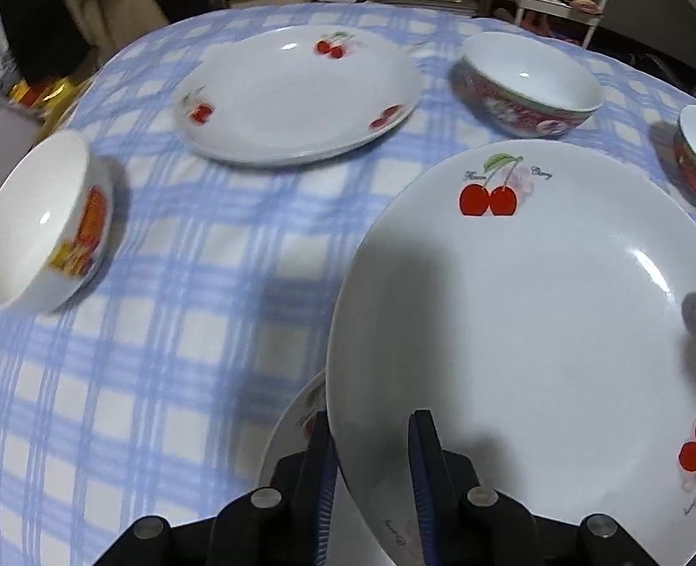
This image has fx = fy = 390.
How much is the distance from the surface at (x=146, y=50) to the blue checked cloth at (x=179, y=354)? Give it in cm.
Best guess: 39.1 centimeters.
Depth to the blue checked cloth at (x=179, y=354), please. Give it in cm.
It's 21.2 centimeters away.
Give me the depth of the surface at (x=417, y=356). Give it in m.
The camera is 0.134 meters from the surface at (x=417, y=356).
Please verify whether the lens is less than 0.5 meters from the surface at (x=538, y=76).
yep
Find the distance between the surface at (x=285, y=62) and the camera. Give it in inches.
Around 12.4 inches.
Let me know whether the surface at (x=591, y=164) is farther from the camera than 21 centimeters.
nope
